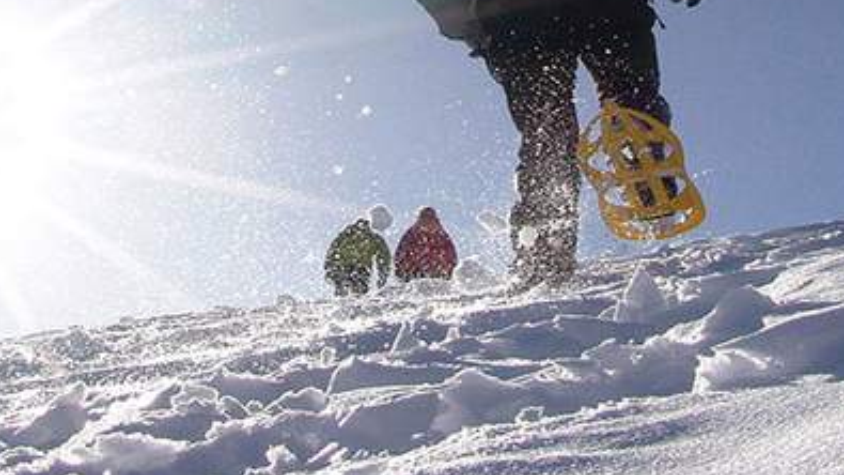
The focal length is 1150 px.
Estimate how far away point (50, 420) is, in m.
2.771
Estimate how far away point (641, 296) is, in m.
3.078
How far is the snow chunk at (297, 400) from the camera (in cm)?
257.8
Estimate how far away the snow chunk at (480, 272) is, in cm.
612.5
